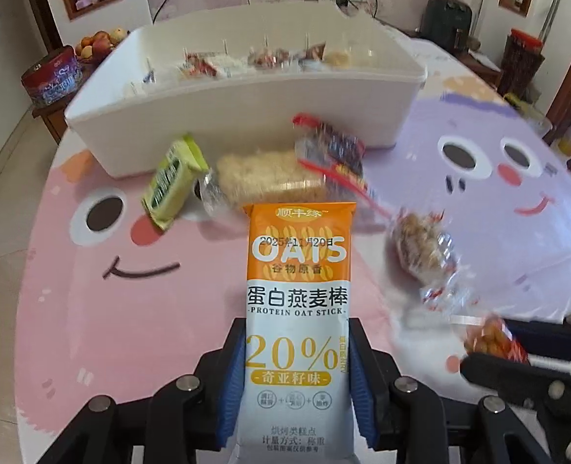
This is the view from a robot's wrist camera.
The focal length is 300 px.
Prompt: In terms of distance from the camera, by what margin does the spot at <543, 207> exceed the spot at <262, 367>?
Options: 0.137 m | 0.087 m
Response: 0.137 m

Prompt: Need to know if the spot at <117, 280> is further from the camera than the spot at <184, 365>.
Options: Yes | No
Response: Yes

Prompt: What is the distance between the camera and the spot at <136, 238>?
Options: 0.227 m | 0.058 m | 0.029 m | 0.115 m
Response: 0.227 m

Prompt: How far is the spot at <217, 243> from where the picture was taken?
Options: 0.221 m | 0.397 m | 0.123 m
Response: 0.221 m

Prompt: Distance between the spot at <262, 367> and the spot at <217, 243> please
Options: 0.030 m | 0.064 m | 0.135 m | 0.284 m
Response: 0.135 m

